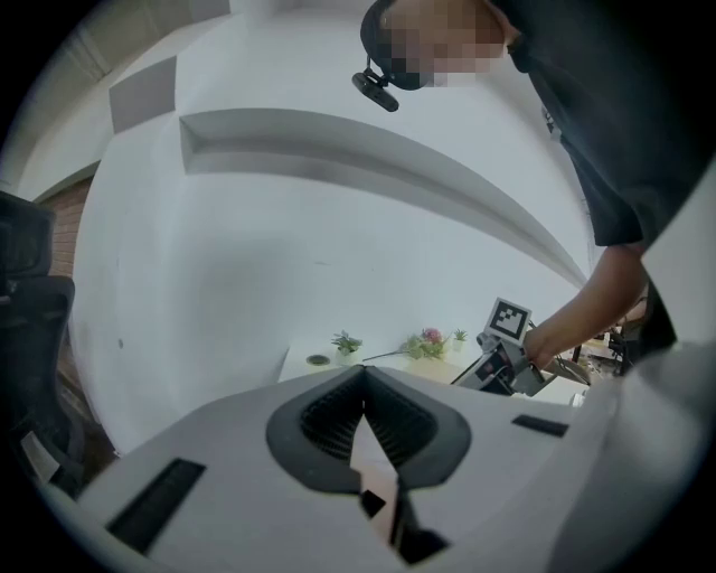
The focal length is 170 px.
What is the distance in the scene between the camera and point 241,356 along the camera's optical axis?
19.17 inches

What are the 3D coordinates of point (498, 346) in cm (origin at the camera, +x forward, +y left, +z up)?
(19.5, -20.0, -8.9)

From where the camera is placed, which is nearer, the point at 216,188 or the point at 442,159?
the point at 216,188

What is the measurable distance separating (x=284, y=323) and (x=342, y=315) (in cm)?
19.8

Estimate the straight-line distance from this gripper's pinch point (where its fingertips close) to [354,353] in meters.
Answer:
0.384

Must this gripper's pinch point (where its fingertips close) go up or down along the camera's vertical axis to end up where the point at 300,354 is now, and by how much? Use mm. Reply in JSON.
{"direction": "down", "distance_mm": 156}

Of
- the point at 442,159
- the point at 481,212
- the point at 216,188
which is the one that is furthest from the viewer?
the point at 481,212

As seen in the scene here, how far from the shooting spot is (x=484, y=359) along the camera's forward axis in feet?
0.669

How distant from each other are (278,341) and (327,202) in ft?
1.649

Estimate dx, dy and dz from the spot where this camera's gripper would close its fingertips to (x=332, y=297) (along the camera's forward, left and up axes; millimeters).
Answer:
(450, 97, 11)

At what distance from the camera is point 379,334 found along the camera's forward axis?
1.998 feet

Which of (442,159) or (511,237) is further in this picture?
(511,237)

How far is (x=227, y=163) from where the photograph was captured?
17.04 inches

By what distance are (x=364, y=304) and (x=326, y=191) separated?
417 millimetres

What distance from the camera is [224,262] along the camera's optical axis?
46.2 centimetres

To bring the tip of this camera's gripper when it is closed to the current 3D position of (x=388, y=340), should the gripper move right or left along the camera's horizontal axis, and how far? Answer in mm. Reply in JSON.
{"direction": "right", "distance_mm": 103}

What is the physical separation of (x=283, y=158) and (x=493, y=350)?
77.0cm

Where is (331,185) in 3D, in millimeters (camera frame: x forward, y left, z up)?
(536, 97, 348)

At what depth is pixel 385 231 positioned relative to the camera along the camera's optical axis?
0.597 metres

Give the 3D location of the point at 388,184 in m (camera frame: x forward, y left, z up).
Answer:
(0.590, -0.113, 0.388)

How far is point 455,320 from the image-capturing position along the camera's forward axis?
707mm

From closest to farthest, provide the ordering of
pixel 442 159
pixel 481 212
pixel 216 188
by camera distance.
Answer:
1. pixel 216 188
2. pixel 442 159
3. pixel 481 212

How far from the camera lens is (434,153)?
48.8 cm

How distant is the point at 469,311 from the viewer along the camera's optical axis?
2.397 feet

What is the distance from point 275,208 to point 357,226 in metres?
0.282

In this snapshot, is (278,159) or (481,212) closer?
(278,159)

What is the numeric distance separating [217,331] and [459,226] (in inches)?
41.72
